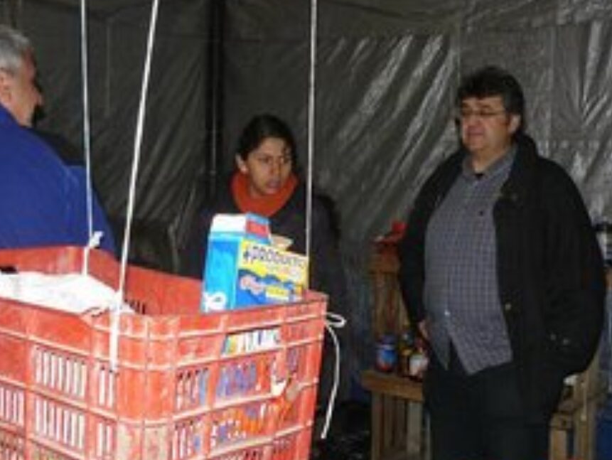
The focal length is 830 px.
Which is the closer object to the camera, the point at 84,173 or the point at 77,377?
the point at 77,377

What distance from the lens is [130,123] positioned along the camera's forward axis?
433 centimetres

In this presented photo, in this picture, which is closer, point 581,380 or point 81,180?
point 81,180

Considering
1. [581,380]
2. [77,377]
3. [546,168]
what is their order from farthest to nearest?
[581,380] → [546,168] → [77,377]

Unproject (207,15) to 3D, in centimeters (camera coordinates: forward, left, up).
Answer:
(443, 53, 116)

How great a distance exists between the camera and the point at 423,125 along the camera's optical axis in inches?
148

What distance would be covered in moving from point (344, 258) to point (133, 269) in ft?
9.68

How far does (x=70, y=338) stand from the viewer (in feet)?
2.59

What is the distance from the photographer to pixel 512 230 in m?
2.06

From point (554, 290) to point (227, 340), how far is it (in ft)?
4.97

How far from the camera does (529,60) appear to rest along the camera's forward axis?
348 centimetres

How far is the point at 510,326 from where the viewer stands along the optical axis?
81.3 inches

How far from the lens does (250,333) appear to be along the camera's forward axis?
0.83m

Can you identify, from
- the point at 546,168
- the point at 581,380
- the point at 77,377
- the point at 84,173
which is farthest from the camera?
the point at 581,380

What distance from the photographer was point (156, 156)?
4.44 meters

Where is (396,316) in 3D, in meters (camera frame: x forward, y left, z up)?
(3.66, -0.40, -0.38)

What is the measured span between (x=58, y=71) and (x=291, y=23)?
1.18 m

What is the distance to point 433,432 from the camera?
7.62ft

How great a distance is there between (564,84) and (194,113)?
2.00 meters

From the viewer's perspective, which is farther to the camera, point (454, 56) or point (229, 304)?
point (454, 56)

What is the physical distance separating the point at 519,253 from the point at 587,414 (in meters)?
1.42

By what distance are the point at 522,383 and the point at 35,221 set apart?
51.0 inches

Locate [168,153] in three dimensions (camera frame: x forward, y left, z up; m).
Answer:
(4.46, 0.75, 0.42)
